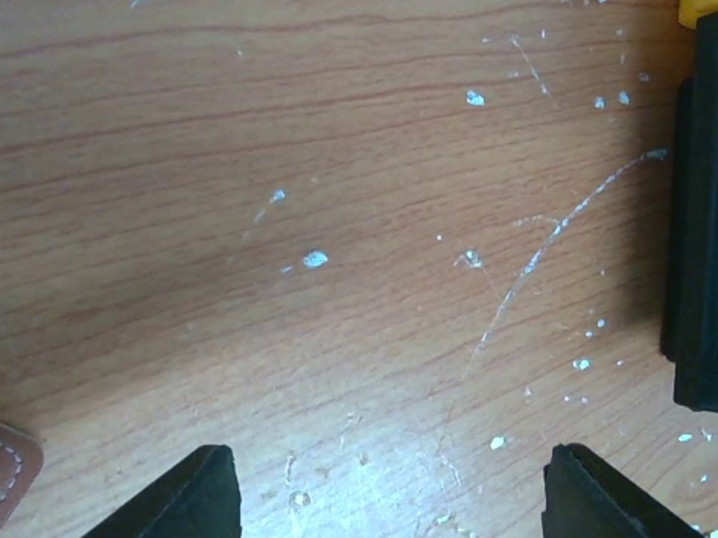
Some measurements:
Query: depth from camera for point column 677, row 490
Result: 0.216 m
Query: Roughly how far is point column 14, row 157 from point column 677, row 490 in the actual scene?
Result: 0.235 m
Query: Could you estimate how far point column 644, row 202 is from the camera?
Result: 0.205 m
Query: Report the depth value at point column 98, row 398.
Result: 0.128 m
Query: Which is at less depth: point column 253, row 420 or point column 14, row 157?
Result: point column 14, row 157
Query: camera to point column 467, row 125 distance pls
Result: 0.170 m
Query: I want to know how far point column 467, row 125 is from point column 98, row 398.
Result: 0.119 m
Query: What distance is point column 545, row 155 from the camera at?
Result: 0.184 m
